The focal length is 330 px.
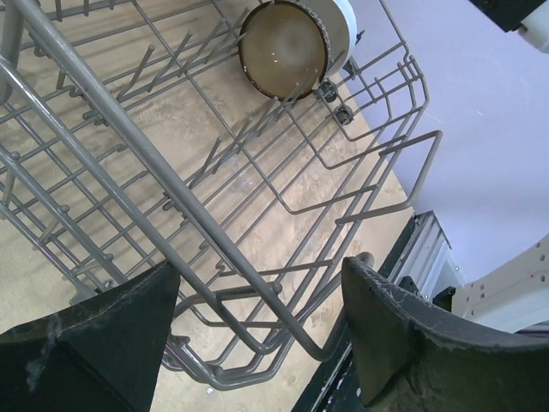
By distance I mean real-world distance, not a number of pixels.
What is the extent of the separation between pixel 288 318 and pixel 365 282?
0.03 metres

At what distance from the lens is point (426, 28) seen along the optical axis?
55.8cm

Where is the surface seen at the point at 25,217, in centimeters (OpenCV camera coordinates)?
(-20.1, 0.7, 26.1)

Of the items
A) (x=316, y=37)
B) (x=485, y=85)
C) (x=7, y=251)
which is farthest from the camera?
(x=485, y=85)

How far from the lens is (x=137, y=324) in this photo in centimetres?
10.1

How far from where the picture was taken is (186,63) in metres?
0.39

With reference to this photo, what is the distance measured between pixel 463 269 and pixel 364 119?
40.9 cm

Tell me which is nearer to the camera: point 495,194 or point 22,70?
point 22,70

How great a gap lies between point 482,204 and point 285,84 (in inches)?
19.11

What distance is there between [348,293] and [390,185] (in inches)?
22.07

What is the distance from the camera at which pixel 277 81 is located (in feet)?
1.34

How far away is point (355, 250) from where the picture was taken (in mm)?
533

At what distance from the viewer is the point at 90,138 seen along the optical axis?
12.15 inches

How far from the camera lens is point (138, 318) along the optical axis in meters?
0.10

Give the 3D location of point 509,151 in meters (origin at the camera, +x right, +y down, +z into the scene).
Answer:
(0.405, -0.101, 0.579)

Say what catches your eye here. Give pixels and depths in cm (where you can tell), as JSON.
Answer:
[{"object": "brown-rimmed bowl", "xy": [282, 48]}, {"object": "white bowl", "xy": [341, 21], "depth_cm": 35.4}]

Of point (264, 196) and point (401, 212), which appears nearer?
point (264, 196)

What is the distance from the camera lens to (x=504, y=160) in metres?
0.59
